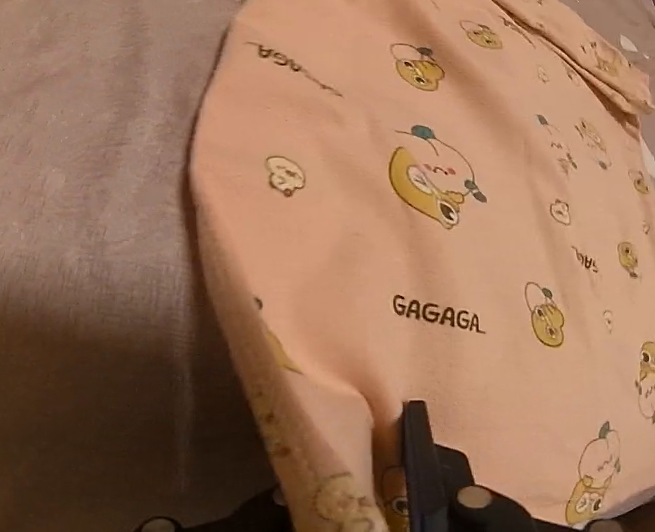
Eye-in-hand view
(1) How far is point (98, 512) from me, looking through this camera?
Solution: about 7.1 centimeters
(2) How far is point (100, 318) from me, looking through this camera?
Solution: about 8.2 centimeters
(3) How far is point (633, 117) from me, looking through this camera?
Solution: about 28.9 centimeters
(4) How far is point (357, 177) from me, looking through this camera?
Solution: about 11.8 centimeters
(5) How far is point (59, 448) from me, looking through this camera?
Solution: about 7.0 centimeters
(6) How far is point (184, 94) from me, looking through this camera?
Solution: about 10.9 centimeters
